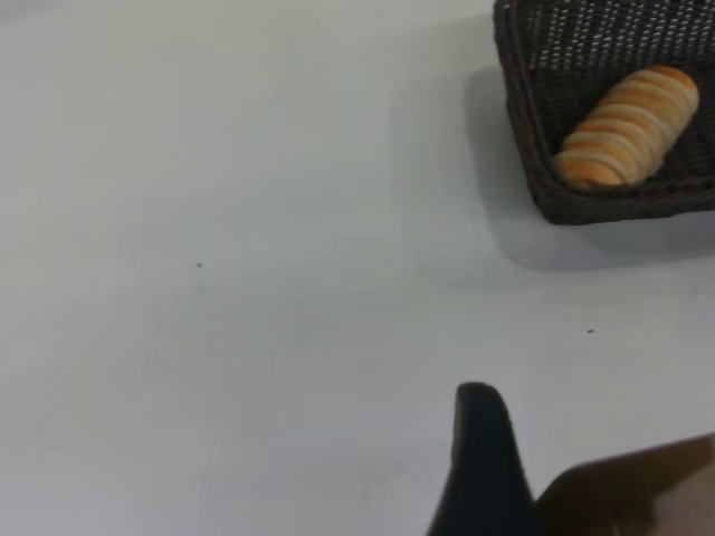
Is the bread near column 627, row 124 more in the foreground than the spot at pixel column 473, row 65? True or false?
True
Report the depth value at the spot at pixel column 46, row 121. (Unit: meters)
0.591 m
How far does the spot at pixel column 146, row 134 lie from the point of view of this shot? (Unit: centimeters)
58.2 cm
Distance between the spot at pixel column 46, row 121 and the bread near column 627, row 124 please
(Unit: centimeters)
47.1 cm
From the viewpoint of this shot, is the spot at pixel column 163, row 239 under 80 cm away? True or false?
True
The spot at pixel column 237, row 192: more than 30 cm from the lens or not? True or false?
True
